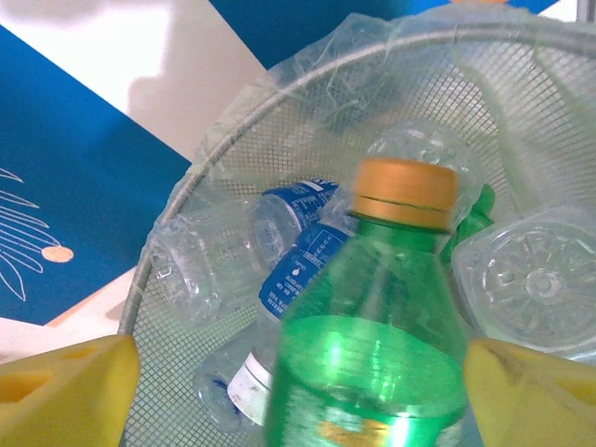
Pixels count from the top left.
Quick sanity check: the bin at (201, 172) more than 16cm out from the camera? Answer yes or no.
Yes.
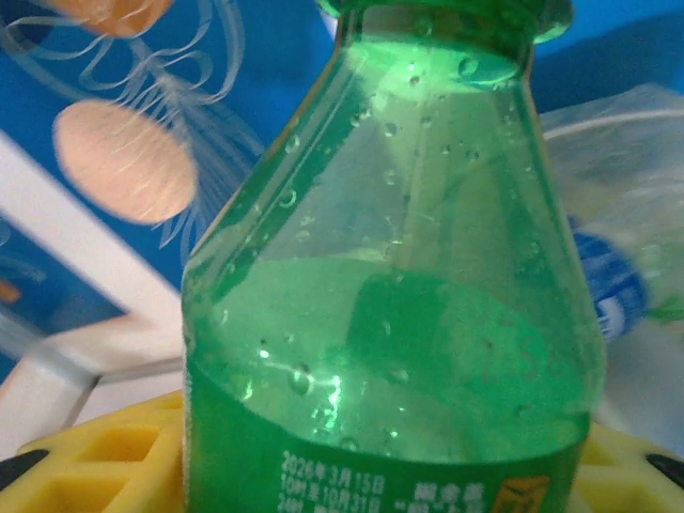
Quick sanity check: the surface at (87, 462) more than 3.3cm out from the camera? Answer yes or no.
Yes.
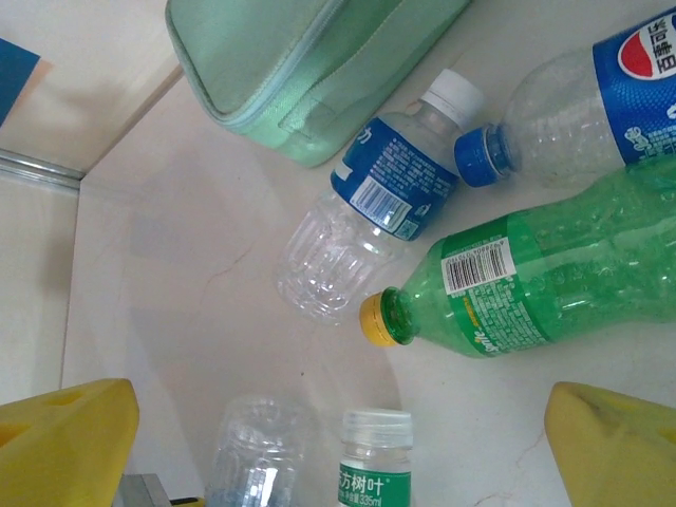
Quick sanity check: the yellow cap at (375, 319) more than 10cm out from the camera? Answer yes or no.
Yes.
